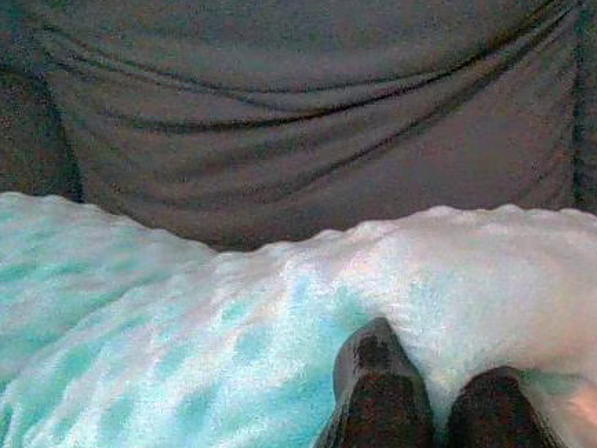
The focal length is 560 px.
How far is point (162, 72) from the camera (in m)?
0.419
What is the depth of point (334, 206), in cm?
48.4
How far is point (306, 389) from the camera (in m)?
0.111
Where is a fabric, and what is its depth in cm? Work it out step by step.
Pixel: (235, 110)
Opposite edges: (64, 116), (571, 116)
Size in the image = 571 − 64 = 507 px
Actual size ≈ 42.1 cm
Depth = focal length × actual size / size in the image = 560 × 42.1 / 507 = 46.5 cm
